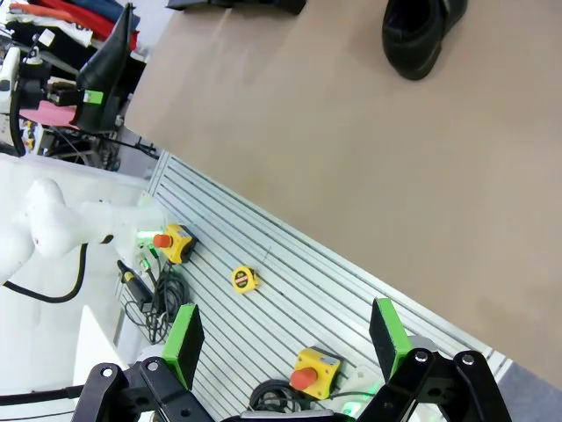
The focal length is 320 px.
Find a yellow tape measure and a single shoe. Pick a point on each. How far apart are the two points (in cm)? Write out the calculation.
Yellow tape measure: at (244, 280), depth ≈ 69.9 cm
Single shoe: at (421, 32), depth ≈ 32.9 cm
Offset in the image plane ≈ 45.4 cm
Depth offset = 69.9 − 32.9 = 37.0 cm
Distance = √(offset in the image plane² + depth offset²) = √(45.4² + 37.0²) = 58.6 cm
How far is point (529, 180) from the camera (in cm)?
31.5
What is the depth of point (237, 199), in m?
0.759
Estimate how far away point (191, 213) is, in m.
0.849
